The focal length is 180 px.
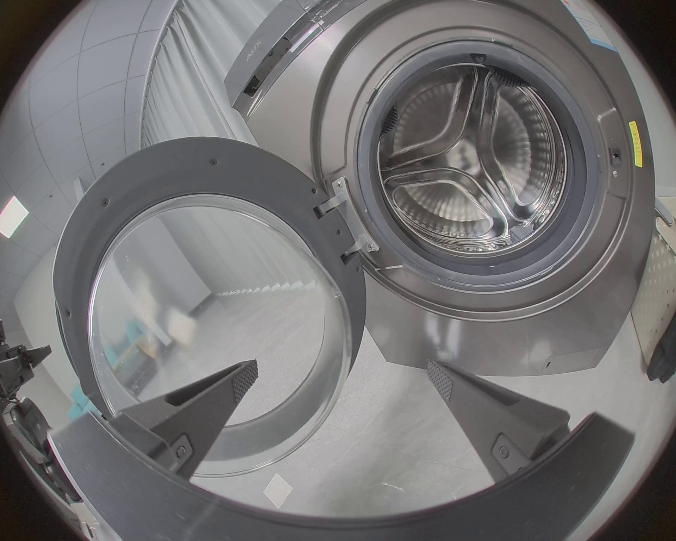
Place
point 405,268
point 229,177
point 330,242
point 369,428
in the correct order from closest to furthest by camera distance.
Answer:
1. point 229,177
2. point 330,242
3. point 405,268
4. point 369,428

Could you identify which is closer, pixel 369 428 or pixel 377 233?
pixel 377 233

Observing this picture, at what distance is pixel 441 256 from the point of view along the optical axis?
29.9 centimetres

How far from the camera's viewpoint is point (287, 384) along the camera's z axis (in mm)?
659

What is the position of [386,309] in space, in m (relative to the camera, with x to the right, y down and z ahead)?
(0.101, 0.081, 0.376)

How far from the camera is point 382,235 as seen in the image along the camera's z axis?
11.24 inches

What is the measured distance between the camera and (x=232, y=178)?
7.02 inches

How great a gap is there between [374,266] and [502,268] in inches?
8.51

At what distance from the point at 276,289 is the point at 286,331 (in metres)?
0.751

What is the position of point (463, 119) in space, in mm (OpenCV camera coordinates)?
(287, -348, 293)

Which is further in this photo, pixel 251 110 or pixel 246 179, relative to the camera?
pixel 251 110

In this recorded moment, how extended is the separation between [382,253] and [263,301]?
1.541 metres

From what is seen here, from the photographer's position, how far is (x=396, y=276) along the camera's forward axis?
322 millimetres

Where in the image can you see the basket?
[654,283]

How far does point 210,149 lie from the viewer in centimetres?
16.0

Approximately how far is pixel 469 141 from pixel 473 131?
0.026 meters

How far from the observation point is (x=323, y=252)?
0.251m

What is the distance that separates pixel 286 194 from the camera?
0.718 feet
